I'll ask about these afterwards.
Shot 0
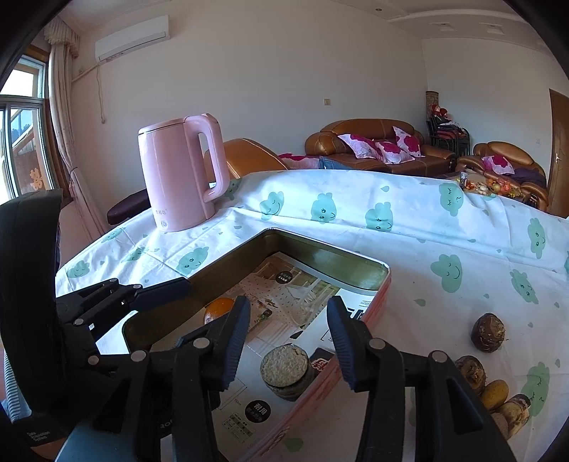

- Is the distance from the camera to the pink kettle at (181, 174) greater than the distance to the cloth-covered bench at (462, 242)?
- Yes
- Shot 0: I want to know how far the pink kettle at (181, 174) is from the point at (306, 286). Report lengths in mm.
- 303 millimetres
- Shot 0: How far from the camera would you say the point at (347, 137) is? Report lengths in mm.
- 2055 millimetres
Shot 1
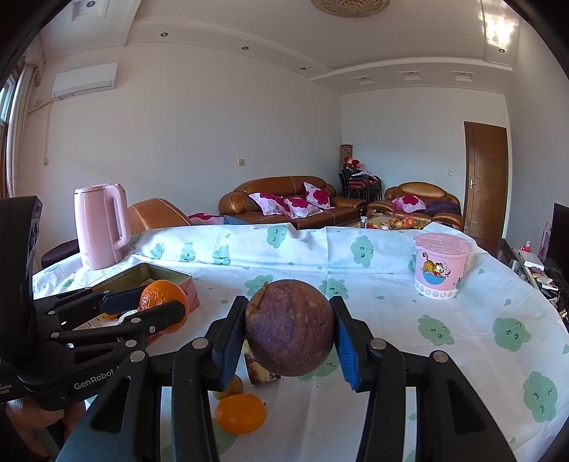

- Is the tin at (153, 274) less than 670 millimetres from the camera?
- Yes
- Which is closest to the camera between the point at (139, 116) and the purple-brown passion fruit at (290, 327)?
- The purple-brown passion fruit at (290, 327)
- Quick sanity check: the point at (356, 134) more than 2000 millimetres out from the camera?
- Yes
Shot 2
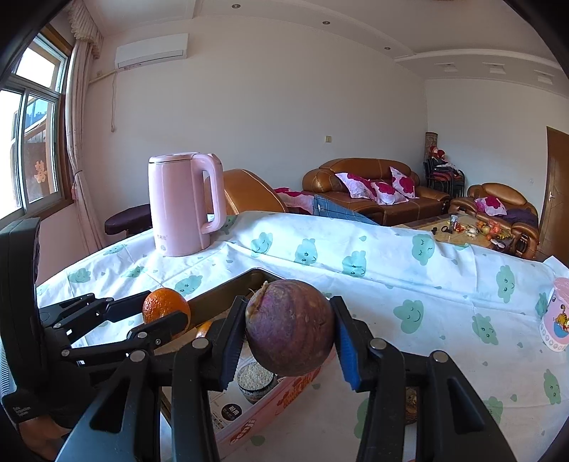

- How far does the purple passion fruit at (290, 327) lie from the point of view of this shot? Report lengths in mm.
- 84 millimetres
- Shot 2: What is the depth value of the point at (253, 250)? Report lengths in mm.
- 441 millimetres
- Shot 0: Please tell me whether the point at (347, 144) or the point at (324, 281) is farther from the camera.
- The point at (347, 144)
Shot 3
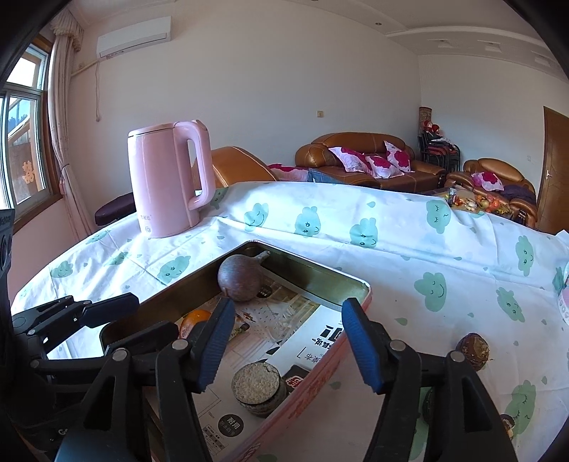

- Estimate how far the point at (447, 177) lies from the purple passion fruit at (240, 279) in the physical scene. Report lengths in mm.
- 3379 millimetres
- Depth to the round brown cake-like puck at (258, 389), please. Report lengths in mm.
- 112 millimetres
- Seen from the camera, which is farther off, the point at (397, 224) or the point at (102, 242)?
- The point at (102, 242)
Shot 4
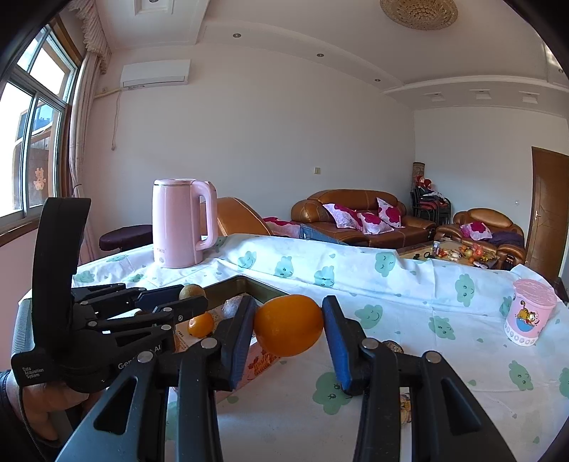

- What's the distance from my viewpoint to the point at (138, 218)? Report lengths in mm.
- 1915 millimetres
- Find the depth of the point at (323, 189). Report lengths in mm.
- 2884 millimetres
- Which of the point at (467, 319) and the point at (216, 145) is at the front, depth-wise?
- The point at (467, 319)
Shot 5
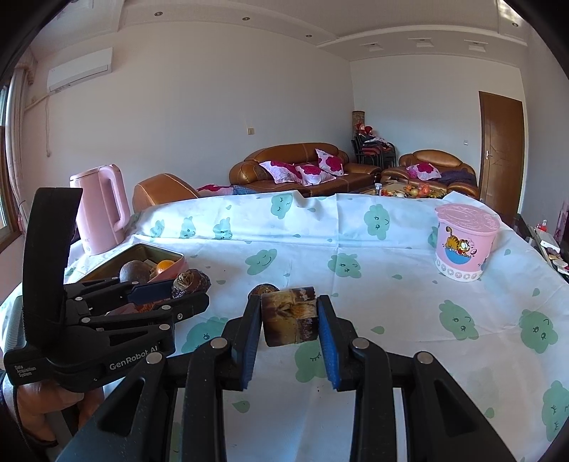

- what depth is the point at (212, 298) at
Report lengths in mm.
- 256 millimetres
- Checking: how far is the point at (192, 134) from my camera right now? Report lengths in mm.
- 2075 millimetres
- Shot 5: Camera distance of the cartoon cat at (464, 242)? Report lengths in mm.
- 205 millimetres
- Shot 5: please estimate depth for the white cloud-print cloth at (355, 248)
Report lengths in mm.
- 333 millimetres
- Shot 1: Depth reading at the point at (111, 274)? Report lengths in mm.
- 384 millimetres
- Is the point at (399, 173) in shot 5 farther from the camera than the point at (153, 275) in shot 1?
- Yes
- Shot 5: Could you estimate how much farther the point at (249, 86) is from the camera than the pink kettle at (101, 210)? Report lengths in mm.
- 1911 millimetres
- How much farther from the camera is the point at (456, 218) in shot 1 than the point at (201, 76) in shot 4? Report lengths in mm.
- 542 millimetres
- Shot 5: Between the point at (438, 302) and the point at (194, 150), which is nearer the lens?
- The point at (438, 302)
